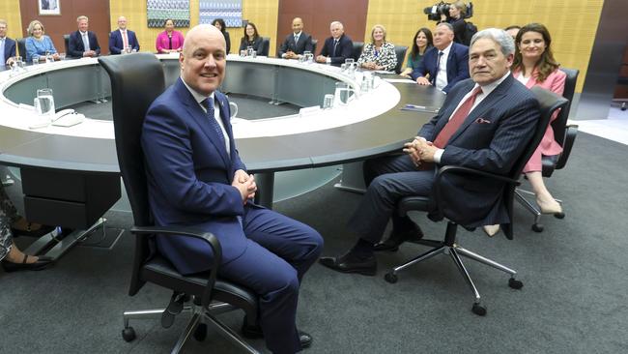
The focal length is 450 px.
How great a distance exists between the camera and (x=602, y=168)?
455cm

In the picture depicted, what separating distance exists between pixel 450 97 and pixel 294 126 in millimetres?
939

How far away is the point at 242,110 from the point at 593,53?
5.19 m

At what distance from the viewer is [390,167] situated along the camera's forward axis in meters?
2.58

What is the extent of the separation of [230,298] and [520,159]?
4.78 feet

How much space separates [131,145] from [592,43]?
23.0 feet

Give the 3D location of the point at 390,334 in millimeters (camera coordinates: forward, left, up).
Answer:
(1965, -339, -693)

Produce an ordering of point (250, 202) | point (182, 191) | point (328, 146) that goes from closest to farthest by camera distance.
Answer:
point (182, 191) < point (250, 202) < point (328, 146)

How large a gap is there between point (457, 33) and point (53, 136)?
482cm

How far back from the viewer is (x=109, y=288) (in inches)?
86.0

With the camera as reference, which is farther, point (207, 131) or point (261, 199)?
point (261, 199)

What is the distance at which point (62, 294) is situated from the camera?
212 cm

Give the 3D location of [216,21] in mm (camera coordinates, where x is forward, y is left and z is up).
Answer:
(7301, 1592, 2543)

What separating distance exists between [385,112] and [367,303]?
1.48m

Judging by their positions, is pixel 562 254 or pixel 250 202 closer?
pixel 250 202

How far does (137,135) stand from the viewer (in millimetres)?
1446

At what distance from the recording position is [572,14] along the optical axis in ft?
21.1

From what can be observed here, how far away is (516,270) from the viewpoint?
2572 mm

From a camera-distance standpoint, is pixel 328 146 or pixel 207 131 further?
pixel 328 146

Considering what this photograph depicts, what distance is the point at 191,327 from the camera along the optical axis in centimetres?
173

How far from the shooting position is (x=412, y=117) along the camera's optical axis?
305cm

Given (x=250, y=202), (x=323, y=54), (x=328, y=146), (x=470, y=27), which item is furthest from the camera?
(x=323, y=54)

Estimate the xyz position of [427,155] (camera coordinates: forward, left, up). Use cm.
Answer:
(226, -58, 11)
